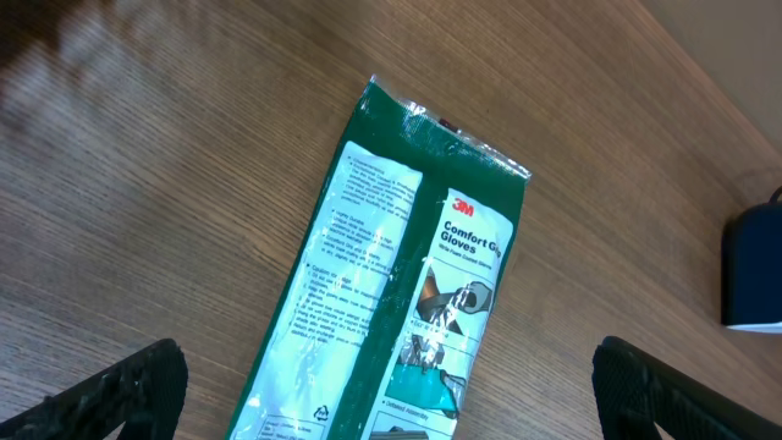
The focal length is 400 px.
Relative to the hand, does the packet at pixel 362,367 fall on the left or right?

left

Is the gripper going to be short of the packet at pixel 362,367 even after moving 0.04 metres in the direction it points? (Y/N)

Y

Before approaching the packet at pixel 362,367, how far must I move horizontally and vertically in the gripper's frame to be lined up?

0.016 metres left and 0.099 metres down

